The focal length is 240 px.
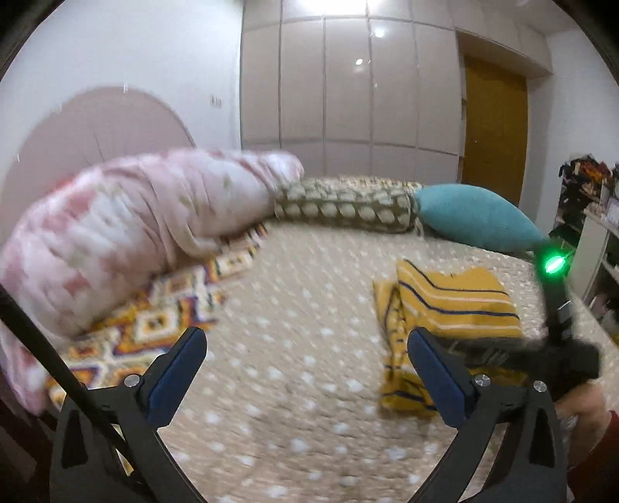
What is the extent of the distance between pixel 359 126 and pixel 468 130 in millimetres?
1495

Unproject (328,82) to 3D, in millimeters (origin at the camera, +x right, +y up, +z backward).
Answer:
(193, 1594, -1709)

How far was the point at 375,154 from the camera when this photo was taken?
197.1 centimetres

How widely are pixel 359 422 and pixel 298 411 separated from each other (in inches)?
2.70

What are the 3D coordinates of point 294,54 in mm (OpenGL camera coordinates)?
(-115, 1913, -1612)

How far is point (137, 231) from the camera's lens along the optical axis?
370mm

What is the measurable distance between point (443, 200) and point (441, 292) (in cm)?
37.0

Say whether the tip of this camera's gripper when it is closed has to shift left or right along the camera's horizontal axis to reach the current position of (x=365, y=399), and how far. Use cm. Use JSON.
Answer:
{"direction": "right", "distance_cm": 6.6}

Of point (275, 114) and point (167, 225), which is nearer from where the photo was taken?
point (167, 225)

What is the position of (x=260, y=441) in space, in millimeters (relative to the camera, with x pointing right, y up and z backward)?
(-47, -181, -183)

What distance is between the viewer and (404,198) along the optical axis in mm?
593

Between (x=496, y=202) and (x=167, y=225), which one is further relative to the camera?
(x=496, y=202)

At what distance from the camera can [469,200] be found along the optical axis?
53.6cm

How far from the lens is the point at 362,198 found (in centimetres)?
63.8

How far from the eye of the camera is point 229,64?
1.60 meters

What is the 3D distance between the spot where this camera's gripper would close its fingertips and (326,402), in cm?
16.3

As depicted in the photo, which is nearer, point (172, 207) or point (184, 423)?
point (184, 423)

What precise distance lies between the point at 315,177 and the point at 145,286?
2.02m

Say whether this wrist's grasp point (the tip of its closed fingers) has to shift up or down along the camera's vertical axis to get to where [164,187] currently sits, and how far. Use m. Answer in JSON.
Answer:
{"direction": "up", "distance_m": 0.177}

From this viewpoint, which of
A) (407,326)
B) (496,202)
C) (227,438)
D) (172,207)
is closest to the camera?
(227,438)

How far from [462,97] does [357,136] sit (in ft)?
5.15

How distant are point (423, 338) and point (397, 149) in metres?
2.22

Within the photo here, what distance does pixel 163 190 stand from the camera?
1.293 ft

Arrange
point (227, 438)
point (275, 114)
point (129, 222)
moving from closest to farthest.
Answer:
point (227, 438) < point (129, 222) < point (275, 114)

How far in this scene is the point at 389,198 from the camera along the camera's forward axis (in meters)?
0.61

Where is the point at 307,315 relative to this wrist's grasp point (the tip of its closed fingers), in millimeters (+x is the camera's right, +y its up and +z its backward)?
(1, -53, -235)

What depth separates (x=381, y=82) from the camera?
1608mm
